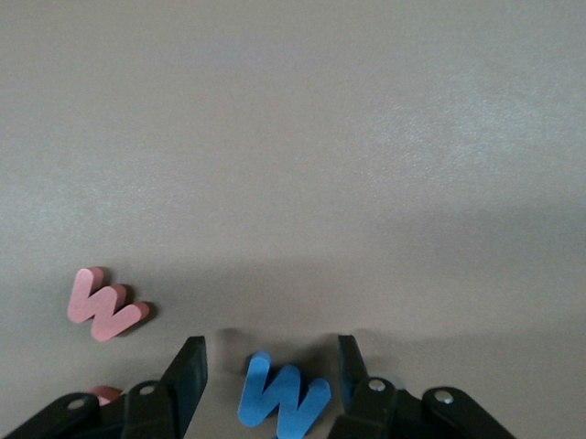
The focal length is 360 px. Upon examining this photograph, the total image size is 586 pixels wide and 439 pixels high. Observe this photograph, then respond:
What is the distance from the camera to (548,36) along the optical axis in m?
0.156

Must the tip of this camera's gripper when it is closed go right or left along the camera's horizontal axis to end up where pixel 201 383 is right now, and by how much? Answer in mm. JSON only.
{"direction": "left", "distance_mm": 29}

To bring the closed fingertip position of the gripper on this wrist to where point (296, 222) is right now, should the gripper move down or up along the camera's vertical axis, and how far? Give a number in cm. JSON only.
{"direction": "up", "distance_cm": 5.9}

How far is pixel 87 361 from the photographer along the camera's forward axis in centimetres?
17.1

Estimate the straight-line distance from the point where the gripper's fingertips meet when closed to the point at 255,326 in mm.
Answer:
13

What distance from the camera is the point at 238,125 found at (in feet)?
0.542

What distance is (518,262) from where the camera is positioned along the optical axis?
0.518 feet

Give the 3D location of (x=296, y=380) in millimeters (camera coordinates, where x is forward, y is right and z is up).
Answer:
(158, 1, -71)

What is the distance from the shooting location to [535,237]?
15.7cm

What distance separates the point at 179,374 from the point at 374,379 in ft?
0.219

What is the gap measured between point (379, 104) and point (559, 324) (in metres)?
0.128

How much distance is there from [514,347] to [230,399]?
133mm

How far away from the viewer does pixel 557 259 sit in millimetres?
157

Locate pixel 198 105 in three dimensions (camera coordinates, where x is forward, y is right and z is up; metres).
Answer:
(0.166, -0.046, 0.054)

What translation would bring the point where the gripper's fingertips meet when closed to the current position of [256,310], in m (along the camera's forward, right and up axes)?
(0.002, -0.007, 0.018)

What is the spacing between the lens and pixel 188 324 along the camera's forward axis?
16.8cm

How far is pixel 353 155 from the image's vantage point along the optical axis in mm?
162

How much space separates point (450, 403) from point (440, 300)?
2.58 inches

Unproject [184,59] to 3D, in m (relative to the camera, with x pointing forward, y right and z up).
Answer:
(0.167, -0.052, 0.076)

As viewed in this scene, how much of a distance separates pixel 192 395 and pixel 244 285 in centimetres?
5.0

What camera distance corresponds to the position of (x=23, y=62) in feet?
0.565

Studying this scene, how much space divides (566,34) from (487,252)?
0.338ft
